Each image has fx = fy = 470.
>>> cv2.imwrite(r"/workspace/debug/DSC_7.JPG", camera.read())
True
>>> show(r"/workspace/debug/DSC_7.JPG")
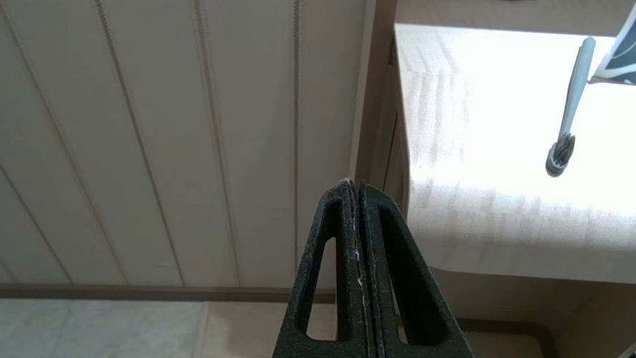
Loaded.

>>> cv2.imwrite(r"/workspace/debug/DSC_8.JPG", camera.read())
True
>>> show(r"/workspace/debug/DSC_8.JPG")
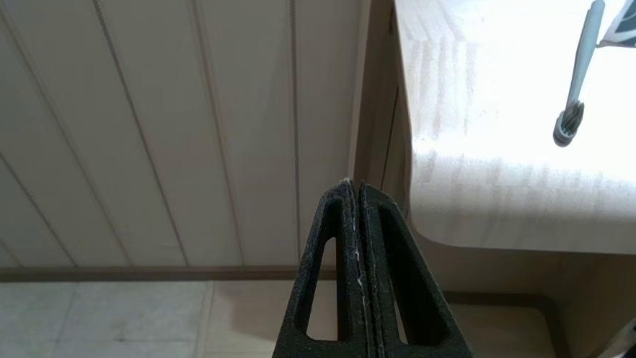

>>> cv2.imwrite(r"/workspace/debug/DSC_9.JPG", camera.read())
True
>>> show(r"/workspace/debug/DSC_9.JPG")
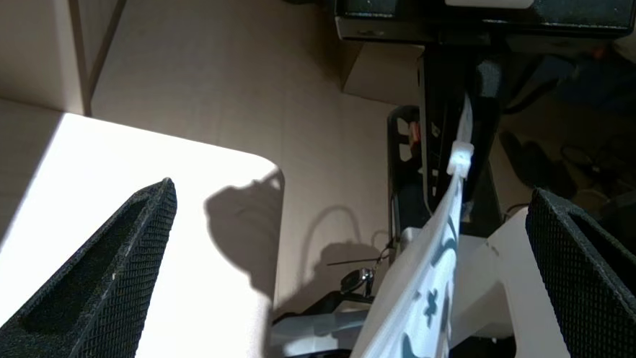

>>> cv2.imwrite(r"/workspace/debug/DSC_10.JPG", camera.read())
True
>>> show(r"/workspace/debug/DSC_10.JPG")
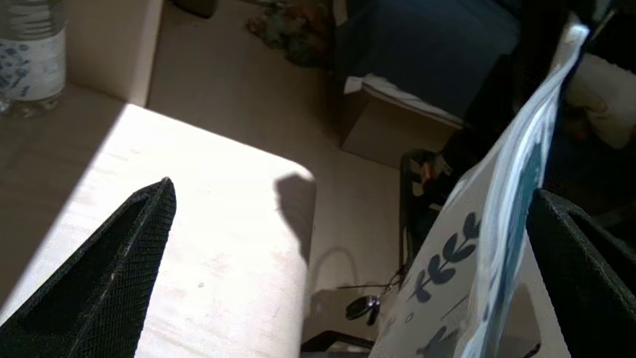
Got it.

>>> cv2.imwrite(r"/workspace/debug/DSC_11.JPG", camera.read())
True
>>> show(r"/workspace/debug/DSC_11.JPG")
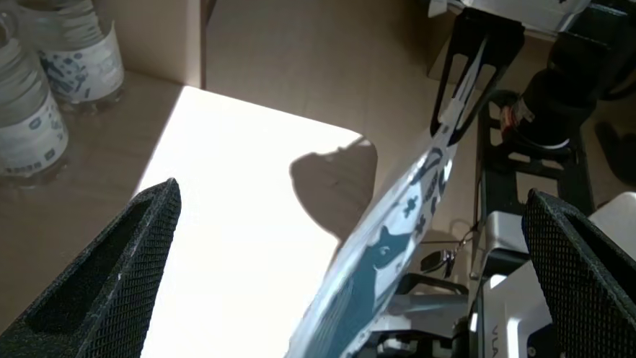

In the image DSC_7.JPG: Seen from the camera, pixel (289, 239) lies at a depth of 93.3 cm.
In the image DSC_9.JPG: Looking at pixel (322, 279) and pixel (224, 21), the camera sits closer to pixel (322, 279).
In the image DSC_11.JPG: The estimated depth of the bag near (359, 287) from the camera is 20.4 cm.
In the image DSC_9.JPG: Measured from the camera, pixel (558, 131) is 188.5 cm away.
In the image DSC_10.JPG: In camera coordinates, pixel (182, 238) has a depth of 38.0 cm.
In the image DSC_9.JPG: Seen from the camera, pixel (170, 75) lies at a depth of 159.3 cm.
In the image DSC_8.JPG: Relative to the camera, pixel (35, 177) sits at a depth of 85.6 cm.
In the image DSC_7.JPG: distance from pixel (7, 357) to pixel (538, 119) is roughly 120.4 cm
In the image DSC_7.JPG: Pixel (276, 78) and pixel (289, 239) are 38.1 cm apart.
